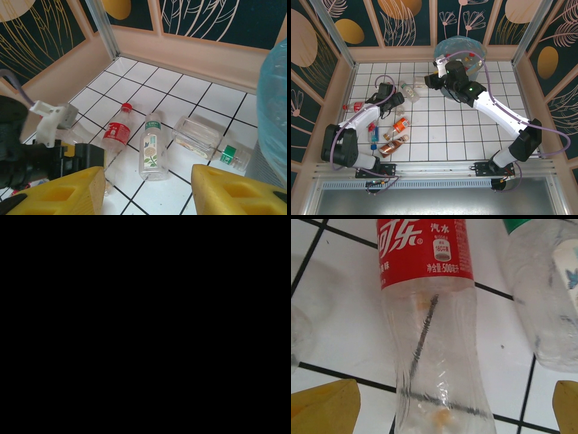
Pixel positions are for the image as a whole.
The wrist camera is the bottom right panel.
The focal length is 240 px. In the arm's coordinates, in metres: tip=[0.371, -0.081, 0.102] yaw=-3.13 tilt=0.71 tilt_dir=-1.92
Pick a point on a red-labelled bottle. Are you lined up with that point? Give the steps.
Red-labelled bottle: pixel (425, 250)
Where the gripper would land if it went straight down: (420, 372)
Gap right in the image ≈ -0.009 m (as if seen from straight overhead; perspective puts the point's pixel right of the landing spot)
Gap up in the image ≈ 0.070 m
Image right, in the arm's axes = (cos(yaw), sin(yaw)) = (cos(-3.13), sin(-3.13)) = (-1.000, -0.012)
Image up, in the arm's axes = (-sin(yaw), cos(yaw)) = (0.012, -1.000)
Move = gap right × image right + gap up × image up = -0.009 × (-1.000, -0.012) + 0.070 × (0.012, -1.000) = (0.010, -0.070) m
New position = tip + move = (0.371, -0.081) + (0.010, -0.070) = (0.381, -0.151) m
Distance to move = √(0.010² + (-0.070)²) = 0.071 m
Lined up (within 0.02 m)? 0.071 ≥ 0.02, so no
